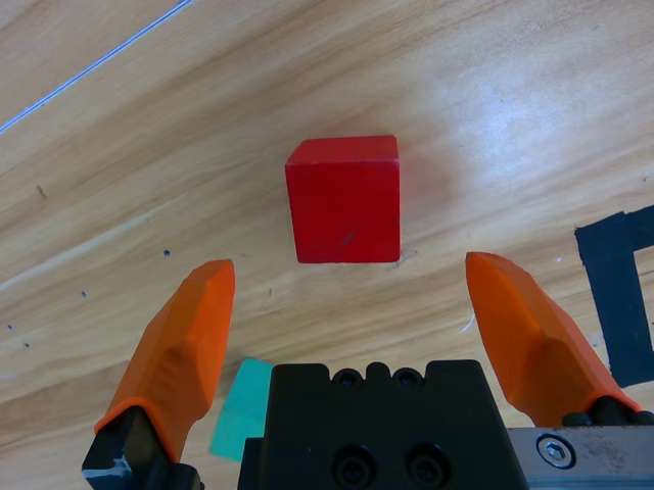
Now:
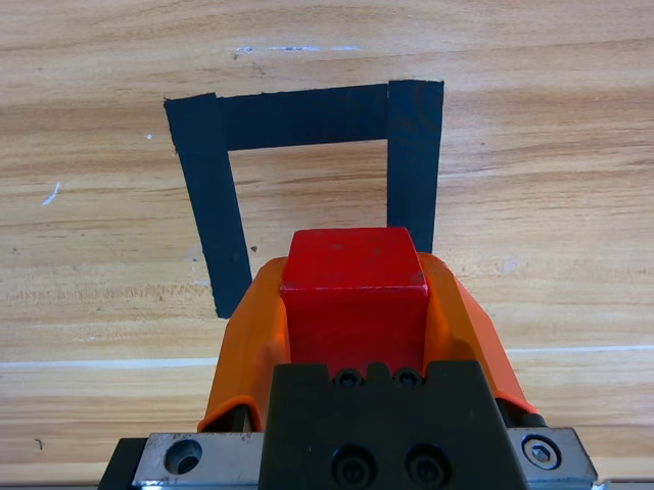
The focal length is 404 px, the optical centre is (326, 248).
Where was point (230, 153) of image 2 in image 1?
[635, 252]
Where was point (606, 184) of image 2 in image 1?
out of view
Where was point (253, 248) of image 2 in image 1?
[653, 323]
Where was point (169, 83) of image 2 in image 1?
[581, 215]
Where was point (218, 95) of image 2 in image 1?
[626, 212]
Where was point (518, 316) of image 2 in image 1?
out of view
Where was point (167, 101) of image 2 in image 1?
[577, 229]
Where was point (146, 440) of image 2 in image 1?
on the gripper
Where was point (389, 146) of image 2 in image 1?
out of view
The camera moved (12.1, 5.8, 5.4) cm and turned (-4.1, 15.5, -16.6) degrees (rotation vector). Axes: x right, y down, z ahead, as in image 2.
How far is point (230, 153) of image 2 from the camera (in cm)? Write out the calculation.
Match in image 1: (635, 252)
Lens distortion: small
Without the rotation = (635, 252) rotated by (4.1, -15.5, 16.6) degrees = (481, 286)
Disparity in x = 481 - 230 = 251 px
Pixels from centre = 481 - 326 = 155 px
Depth = (focal length * move right - pixels from centre * move ahead) / disparity = (404 * 12.1 - 155 * 5.4) / 251 = (4888.4 - 837) / 251 = 4051.4 / 251 = 16.1 cm
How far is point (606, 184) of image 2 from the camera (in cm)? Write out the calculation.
Match in image 1: out of view, so can't triangulate
Depth: about 15.8 cm
